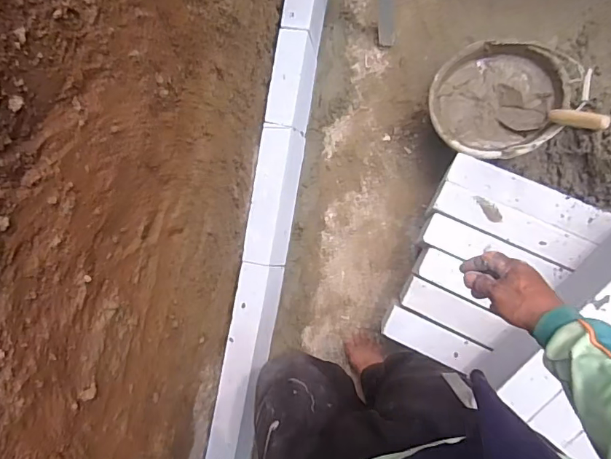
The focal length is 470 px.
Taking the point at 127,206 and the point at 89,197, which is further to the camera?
the point at 127,206

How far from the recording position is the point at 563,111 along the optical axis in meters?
1.08

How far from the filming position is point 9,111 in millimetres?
407

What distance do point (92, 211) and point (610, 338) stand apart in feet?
1.93

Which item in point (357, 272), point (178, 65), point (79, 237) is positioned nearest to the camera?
point (79, 237)

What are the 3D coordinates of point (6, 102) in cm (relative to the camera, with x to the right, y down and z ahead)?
(-26.6, -11.3, 40.1)

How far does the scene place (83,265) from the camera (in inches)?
21.43

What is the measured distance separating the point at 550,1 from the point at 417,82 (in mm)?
404

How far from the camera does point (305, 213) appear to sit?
1.36 meters

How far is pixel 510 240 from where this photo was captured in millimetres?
1106

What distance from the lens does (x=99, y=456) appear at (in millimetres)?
645

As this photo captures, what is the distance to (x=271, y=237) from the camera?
3.893 feet

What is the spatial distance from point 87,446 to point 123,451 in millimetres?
125

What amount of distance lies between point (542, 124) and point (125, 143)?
38.26 inches

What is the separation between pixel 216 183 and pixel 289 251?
1.458 feet

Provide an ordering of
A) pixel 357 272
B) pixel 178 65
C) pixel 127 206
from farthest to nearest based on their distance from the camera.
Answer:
pixel 357 272 → pixel 178 65 → pixel 127 206

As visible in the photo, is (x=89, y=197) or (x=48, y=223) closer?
(x=48, y=223)

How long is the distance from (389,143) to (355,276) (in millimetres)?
389

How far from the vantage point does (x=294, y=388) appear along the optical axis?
0.69 m

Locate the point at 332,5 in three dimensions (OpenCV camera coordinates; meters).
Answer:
(0.074, -0.641, 1.368)

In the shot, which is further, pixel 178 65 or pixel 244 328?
pixel 244 328

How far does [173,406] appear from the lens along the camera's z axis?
90.2 centimetres

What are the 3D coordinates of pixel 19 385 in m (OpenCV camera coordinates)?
(-0.300, 0.163, 0.463)
